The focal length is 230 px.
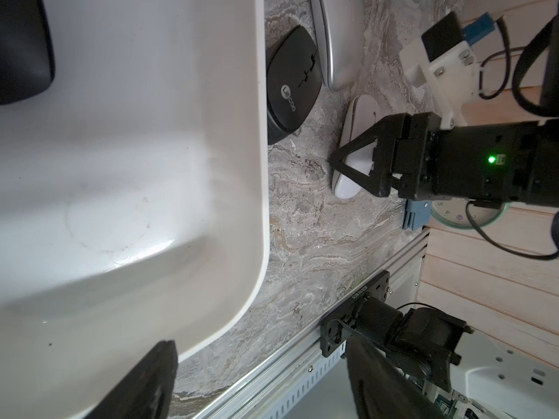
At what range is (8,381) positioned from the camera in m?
0.100

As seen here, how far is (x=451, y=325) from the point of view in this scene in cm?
33.7

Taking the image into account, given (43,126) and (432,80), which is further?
(432,80)

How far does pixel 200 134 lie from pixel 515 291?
2.323 ft

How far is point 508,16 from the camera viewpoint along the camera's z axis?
0.439 metres

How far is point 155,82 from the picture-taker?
14.4cm

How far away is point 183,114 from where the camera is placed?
0.160 m

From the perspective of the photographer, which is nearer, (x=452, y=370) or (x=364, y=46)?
(x=364, y=46)

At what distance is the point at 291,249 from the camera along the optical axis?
27.5 centimetres

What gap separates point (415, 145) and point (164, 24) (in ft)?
0.657

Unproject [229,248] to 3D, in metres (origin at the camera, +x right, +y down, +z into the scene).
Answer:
(-0.039, 0.028, 0.178)

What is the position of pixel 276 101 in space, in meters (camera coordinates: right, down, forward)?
(-0.003, -0.076, 0.178)

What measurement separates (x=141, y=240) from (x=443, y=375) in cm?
38.1

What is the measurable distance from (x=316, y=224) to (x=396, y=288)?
356mm

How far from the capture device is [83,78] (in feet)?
0.396

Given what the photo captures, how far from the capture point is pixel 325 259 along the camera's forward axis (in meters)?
0.327

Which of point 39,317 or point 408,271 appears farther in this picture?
point 408,271
